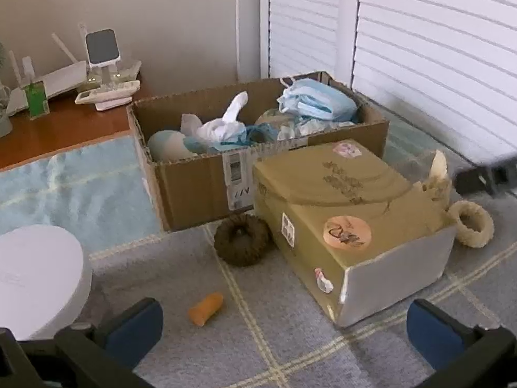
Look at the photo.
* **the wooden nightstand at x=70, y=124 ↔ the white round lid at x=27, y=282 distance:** 55.3 cm.
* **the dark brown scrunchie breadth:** 4.4 cm.
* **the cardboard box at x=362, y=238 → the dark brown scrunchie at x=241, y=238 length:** 11.1 cm.
